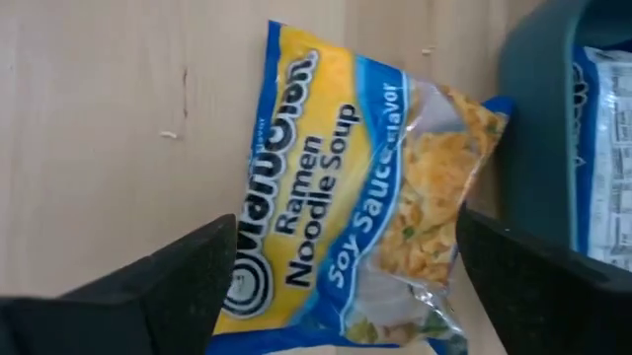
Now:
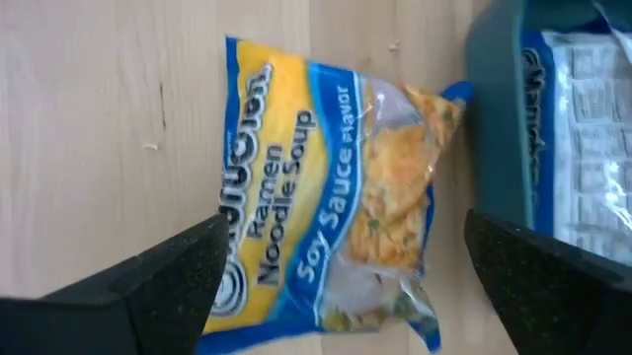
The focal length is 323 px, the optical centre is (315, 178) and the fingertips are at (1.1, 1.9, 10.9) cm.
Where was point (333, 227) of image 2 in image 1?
[366, 231]
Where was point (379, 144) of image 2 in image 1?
[420, 149]
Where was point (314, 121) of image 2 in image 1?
[358, 116]
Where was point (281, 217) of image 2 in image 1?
[318, 212]
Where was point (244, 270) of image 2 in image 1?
[270, 268]
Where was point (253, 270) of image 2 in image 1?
[281, 269]
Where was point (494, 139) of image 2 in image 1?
[530, 153]
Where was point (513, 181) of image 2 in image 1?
[555, 199]
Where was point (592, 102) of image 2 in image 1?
out of view
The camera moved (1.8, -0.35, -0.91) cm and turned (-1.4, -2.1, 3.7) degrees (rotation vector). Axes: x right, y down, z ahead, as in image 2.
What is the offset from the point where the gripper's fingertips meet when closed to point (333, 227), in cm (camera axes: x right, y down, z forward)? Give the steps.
Same point in image 1: (366, 231)
Lens distortion: small
With the camera's turn undone = (366, 231) rotated by (1.4, 2.1, -3.7) degrees = (381, 219)
Shift in x = 381 - 333 = 48 px
Pixels from centre = 381 - 315 = 66 px
Depth = (focal length × move right - pixels from centre × move ahead) / shift = (323 × 1.8 - 66 × (-0.91)) / 48 = (581.4 - (-60.06)) / 48 = 641.46 / 48 = 13.4 cm
Right of the camera = (x - centre x) × depth / focal length = (333 - 315) × 13.4 / 323 = 0.7 cm
Down from the camera = (y - centre y) × depth / focal length = (227 - 178) × 13.4 / 323 = 2.0 cm
From the fingertips = (right, down, depth) - fingertips = (0.7, 2.0, 13.4) - (1.1, 1.9, 10.9) = (-0.4, 0.1, 2.5) cm
If I closed now, would that point be between the fingertips? no
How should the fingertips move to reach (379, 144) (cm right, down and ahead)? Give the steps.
Same point in image 1: (420, 149)
Lens distortion: small
With the camera's turn undone = (420, 149) rotated by (1.4, 2.1, -3.7) degrees = (431, 133)
Shift in x = 431 - 379 = 52 px
Pixels from centre = 431 - 315 = 116 px
Depth = (focal length × move right - pixels from centre × move ahead) / shift = (323 × 1.8 - 116 × (-0.91)) / 52 = (581.4 - (-105.56)) / 52 = 686.96 / 52 = 13.2 cm
Right of the camera = (x - centre x) × depth / focal length = (379 - 315) × 13.2 / 323 = 2.6 cm
Down from the camera = (y - centre y) × depth / focal length = (144 - 178) × 13.2 / 323 = -1.4 cm
From the fingertips = (right, down, depth) - fingertips = (2.6, -1.4, 13.2) - (1.1, 1.9, 10.9) = (1.5, -3.3, 2.3) cm
If I closed now, would that point be between the fingertips? no
